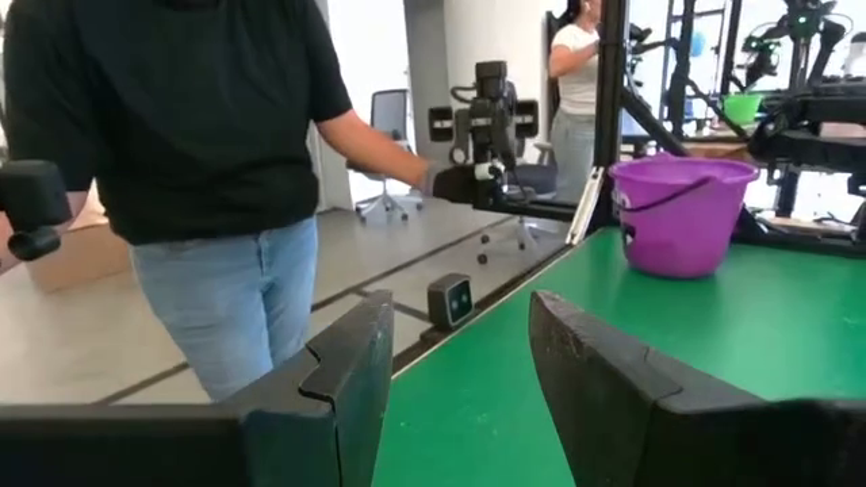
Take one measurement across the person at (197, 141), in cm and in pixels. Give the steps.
True size ≈ 42.9 cm
Opposite edges: (107, 217), (329, 33)
Size in pixels = sqrt((329 - 107)^2 + (217 - 33)^2) = 288 px
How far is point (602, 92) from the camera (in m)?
0.734
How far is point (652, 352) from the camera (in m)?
0.073
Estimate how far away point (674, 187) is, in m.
0.488
